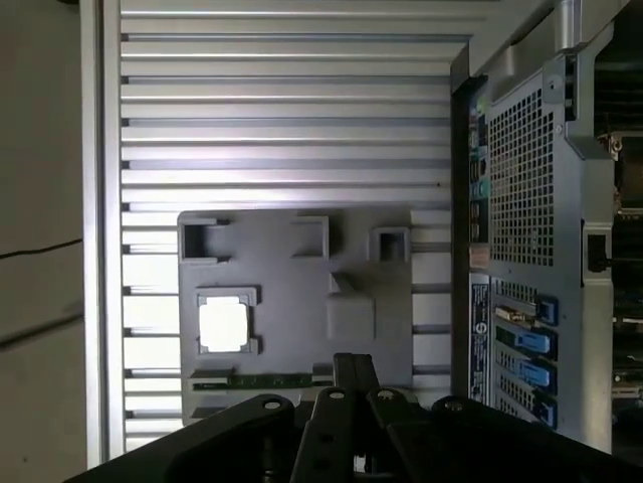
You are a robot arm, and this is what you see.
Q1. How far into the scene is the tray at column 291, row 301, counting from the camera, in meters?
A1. Around 0.372 meters.

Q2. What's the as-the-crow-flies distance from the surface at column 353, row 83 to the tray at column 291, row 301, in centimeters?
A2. Close to 21.4 centimeters.

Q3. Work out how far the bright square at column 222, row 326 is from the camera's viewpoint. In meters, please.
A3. Roughly 0.357 meters from the viewpoint.

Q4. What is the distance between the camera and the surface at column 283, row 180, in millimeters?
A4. Roughly 376 millimeters from the viewpoint.

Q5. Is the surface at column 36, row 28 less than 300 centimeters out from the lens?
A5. Yes.

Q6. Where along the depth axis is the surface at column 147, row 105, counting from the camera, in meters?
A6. 0.373 meters from the camera.

